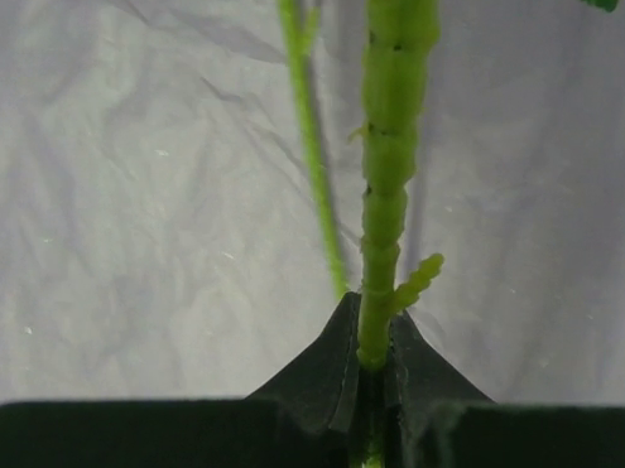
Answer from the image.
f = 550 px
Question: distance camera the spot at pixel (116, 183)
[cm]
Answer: 22.1 cm

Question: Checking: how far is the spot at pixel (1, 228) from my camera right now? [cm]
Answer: 24.8 cm

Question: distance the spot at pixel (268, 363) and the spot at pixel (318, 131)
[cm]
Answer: 11.7 cm

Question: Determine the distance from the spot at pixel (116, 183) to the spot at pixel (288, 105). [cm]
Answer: 7.9 cm

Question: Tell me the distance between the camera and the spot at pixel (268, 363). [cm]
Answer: 25.5 cm

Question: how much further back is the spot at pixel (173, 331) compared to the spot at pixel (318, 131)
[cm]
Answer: 6.7 cm

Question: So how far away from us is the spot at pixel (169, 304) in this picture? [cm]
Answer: 24.9 cm

